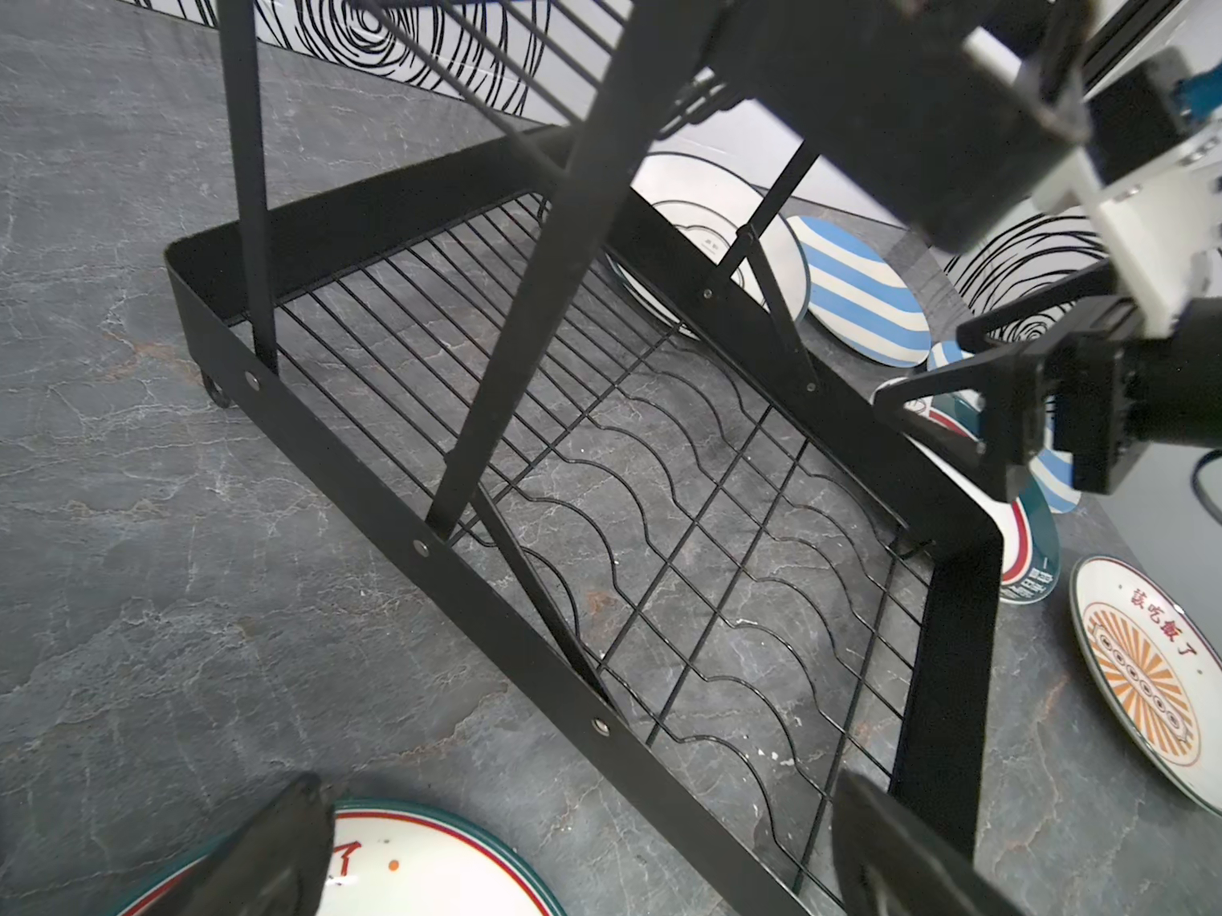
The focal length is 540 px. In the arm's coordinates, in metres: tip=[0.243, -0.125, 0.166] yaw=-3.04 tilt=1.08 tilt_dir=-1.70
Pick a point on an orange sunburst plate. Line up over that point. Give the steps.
Orange sunburst plate: pixel (418, 884)
Spot straight below the gripper: (439, 820)
Gap right in the image ≈ -0.004 m
Gap up in the image ≈ -0.019 m
Image right, in the arm's axes = (cos(yaw), sin(yaw)) = (cos(-3.04), sin(-3.04)) = (-0.995, -0.101)
Image up, in the arm's axes = (-sin(yaw), cos(yaw)) = (0.101, -0.995)
Move = gap right * image right + gap up * image up = -0.004 * (-0.995, -0.101) + (-0.019) * (0.101, -0.995) = (0.002, 0.019) m
Target = tip + move = (0.243, -0.125) + (0.002, 0.019) = (0.245, -0.106) m
Length of the move = sqrt(0.002^2 + 0.019^2) = 0.019 m
Lined up already (within 0.02 m)? 0.019 < 0.02, so yes
